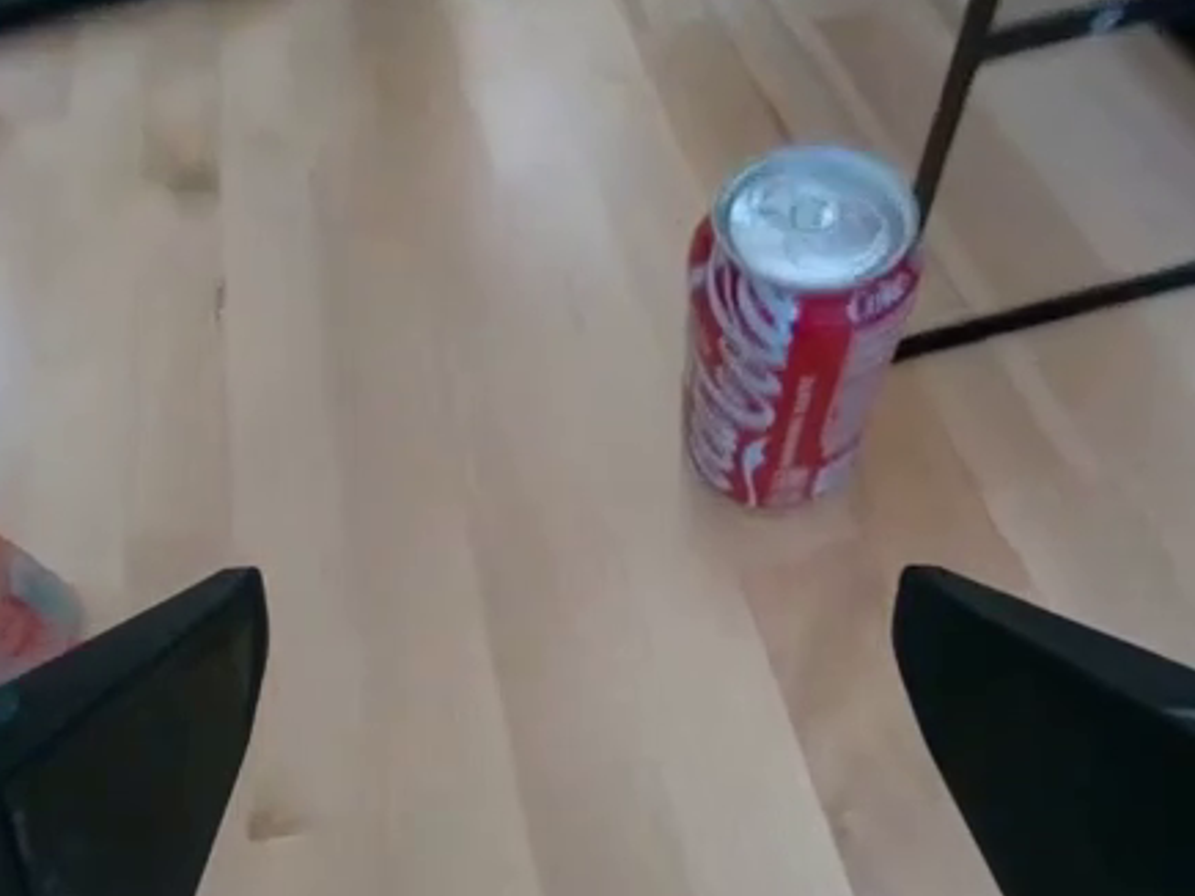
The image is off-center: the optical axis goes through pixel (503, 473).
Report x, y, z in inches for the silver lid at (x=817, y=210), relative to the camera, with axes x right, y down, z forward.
[3.4, -2.8, 9.7]
